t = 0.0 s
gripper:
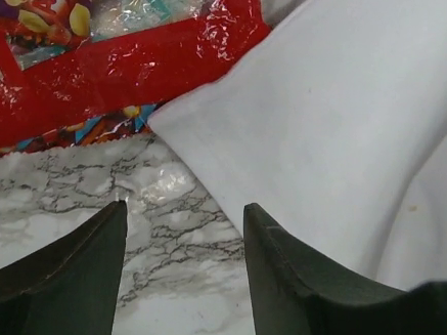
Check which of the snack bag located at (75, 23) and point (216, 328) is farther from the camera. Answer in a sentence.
Point (216, 328) is more distant.
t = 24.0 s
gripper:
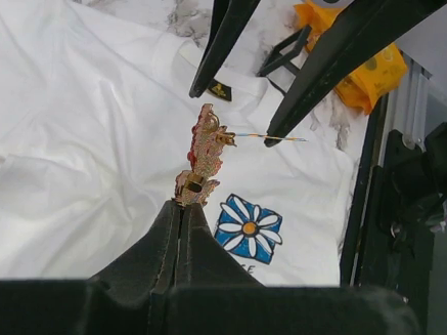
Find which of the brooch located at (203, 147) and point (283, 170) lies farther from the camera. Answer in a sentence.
I'd go with point (283, 170).
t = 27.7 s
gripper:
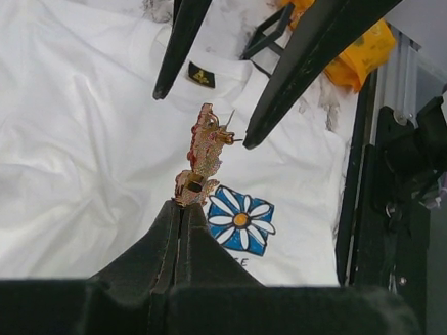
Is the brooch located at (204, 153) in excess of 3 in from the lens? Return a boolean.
true
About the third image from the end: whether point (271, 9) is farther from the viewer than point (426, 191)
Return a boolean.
false
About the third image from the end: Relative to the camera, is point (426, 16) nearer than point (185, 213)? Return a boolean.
true
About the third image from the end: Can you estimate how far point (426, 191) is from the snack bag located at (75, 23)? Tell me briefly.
About 8.0 in.
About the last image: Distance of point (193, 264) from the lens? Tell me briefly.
Close to 3.4 in.
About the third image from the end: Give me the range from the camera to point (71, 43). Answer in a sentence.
Point (71, 43) sits about 6.2 in away.
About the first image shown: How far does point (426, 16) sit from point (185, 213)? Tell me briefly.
6.0 in or so.
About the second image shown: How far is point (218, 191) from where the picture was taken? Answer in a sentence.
Point (218, 191) sits about 19.0 in away.
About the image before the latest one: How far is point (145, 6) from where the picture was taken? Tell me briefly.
Looks like 21.4 in.
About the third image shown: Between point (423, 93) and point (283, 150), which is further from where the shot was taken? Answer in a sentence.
That's point (423, 93).
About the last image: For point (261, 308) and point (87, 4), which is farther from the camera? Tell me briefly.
Point (87, 4).
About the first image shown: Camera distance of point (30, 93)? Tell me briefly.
Close to 6.2 in.
